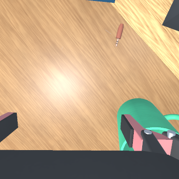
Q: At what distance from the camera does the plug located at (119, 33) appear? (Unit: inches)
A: about 8 in
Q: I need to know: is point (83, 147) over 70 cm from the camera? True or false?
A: false
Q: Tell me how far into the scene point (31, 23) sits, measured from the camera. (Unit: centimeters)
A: about 24 cm
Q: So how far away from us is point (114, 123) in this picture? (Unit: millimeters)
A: about 264 mm
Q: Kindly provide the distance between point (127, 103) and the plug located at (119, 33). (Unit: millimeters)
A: about 132 mm
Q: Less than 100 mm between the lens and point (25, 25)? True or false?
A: false
